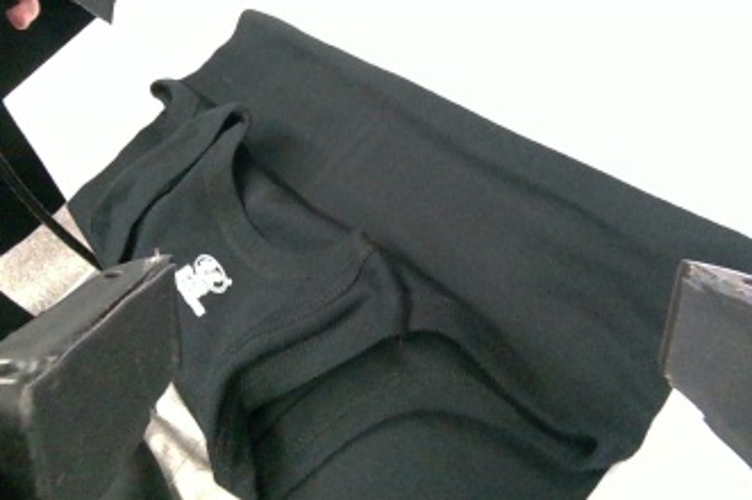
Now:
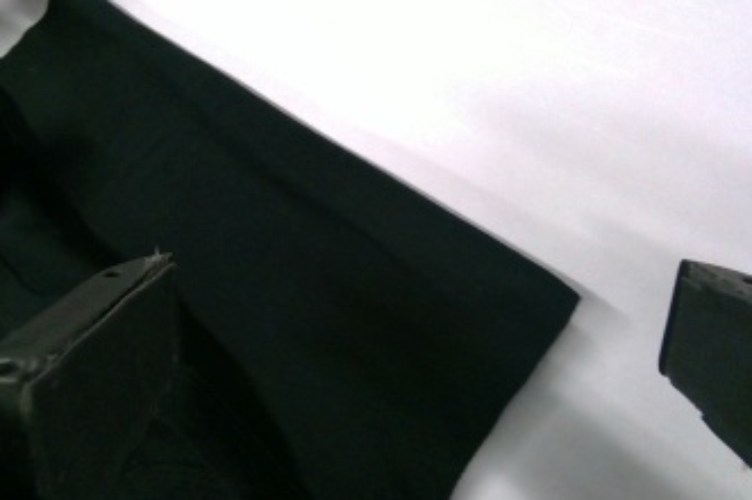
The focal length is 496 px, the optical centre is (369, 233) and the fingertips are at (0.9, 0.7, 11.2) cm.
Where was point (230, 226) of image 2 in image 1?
[445, 202]
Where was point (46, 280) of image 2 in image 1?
[290, 242]
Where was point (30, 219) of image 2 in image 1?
[273, 195]
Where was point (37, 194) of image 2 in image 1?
[267, 177]
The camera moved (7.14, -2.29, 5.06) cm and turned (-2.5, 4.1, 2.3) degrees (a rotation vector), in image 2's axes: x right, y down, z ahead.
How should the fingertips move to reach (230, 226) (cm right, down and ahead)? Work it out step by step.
In image 1: (445, 202)
Lens distortion: small
With the camera's turn undone = (445, 202) rotated by (2.5, -4.1, -2.3) degrees = (408, 178)
Disparity in x = 408 - 230 = 178 px
Pixels from centre = 408 - 369 = 39 px
Depth = (focal length * move right - pixels from centre * move ahead) / disparity = (496 * 7.14 - 39 * 5.06) / 178 = (3541.44 - 197.34) / 178 = 3344.1 / 178 = 18.8 cm
Right of the camera = (x - centre x) * depth / focal length = (230 - 369) * 18.8 / 496 = -5.3 cm
Down from the camera = (y - centre y) * depth / focal length = (226 - 233) * 18.8 / 496 = -0.3 cm
Offset = (right, down, depth) - fingertips = (-5.3, -0.3, 18.8) - (0.9, 0.7, 11.2) = (-6.2, -1.0, 7.6) cm
Would the fingertips close on that exact spot? no
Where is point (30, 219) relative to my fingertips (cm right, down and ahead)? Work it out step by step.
In image 1: (273, 195)
Lens distortion: small
With the camera's turn undone = (273, 195) rotated by (2.5, -4.1, -2.3) degrees = (233, 177)
Disparity in x = 233 - 30 = 203 px
Pixels from centre = 233 - 369 = -136 px
Depth = (focal length * move right - pixels from centre * move ahead) / disparity = (496 * 7.14 - (-136) * 5.06) / 203 = (3541.44 - (-688.16)) / 203 = 4229.6 / 203 = 20.8 cm
Right of the camera: about -14.4 cm
Down from the camera: about -0.6 cm
Offset = (right, down, depth) - fingertips = (-14.4, -0.6, 20.8) - (0.9, 0.7, 11.2) = (-15.3, -1.3, 9.6) cm
Would the fingertips close on that exact spot? no
